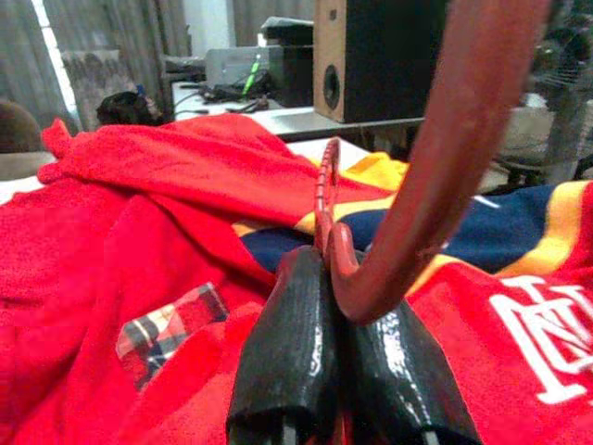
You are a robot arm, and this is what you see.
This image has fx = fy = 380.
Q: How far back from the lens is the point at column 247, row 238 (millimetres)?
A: 288mm or so.
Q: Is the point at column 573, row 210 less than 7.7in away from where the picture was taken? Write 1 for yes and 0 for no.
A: 0
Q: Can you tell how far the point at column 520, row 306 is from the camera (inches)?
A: Close to 8in.
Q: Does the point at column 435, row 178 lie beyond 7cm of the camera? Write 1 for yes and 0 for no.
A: 0
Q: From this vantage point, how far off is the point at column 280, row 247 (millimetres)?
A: I'd say 278mm.
